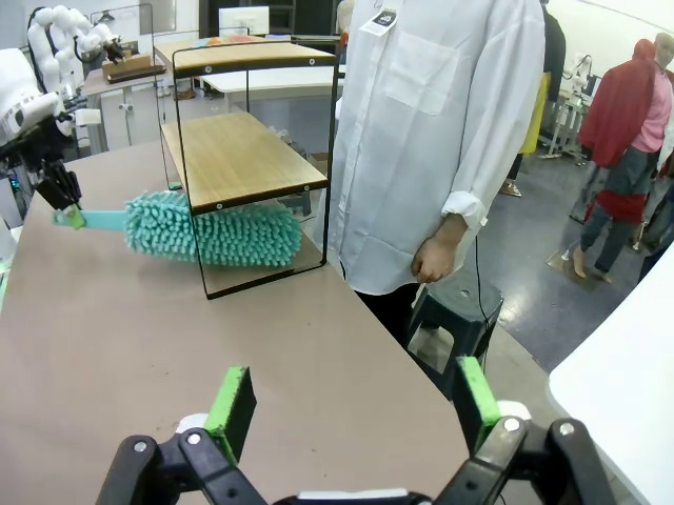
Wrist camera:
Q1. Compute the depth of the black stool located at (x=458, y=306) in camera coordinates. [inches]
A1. 49 in from the camera.

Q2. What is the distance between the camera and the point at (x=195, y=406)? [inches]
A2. 16 in or so.

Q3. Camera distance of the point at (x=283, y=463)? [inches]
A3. About 15 in.

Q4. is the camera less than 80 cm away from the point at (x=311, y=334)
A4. yep

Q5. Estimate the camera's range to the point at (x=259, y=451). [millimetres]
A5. 381 mm from the camera.

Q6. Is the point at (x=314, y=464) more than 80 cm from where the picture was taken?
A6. nope

